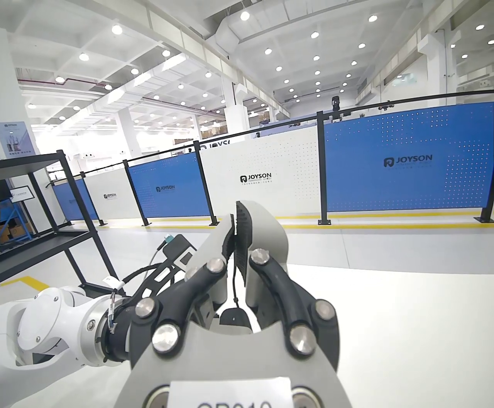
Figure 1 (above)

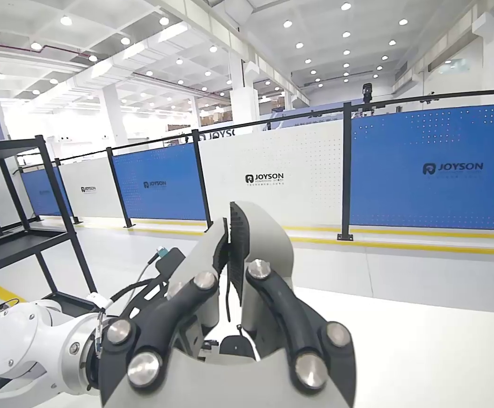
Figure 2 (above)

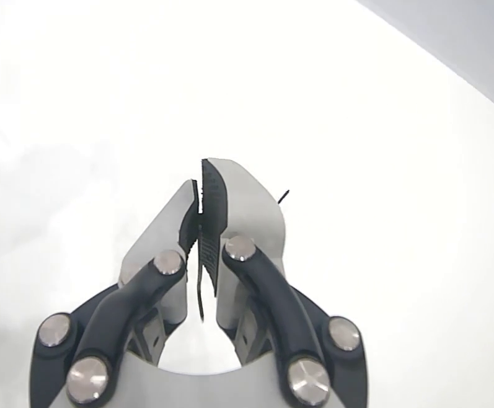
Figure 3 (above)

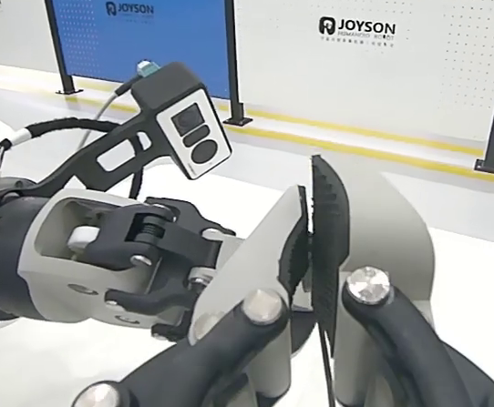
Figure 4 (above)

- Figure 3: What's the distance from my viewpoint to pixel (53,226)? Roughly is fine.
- 0.2 m
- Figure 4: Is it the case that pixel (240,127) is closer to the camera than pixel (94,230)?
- no
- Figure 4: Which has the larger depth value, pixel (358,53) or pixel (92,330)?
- pixel (358,53)
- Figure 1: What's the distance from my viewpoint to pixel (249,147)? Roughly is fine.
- 2.3 m
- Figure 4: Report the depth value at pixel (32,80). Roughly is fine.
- 3.7 m
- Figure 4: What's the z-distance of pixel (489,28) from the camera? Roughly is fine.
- 1.8 m
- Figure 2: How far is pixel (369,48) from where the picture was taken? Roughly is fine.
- 5.7 m
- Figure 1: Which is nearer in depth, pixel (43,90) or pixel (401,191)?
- pixel (401,191)
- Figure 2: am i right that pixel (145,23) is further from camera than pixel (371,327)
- yes
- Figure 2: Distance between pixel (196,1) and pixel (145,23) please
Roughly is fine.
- 1.1 m
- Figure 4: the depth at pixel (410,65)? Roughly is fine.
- 2.1 m
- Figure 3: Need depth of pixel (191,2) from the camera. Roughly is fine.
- 0.3 m
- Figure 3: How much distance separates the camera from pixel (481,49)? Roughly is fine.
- 1.5 m
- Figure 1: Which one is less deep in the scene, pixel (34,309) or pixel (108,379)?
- pixel (34,309)
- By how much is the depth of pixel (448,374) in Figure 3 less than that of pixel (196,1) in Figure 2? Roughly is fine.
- 2.9 m
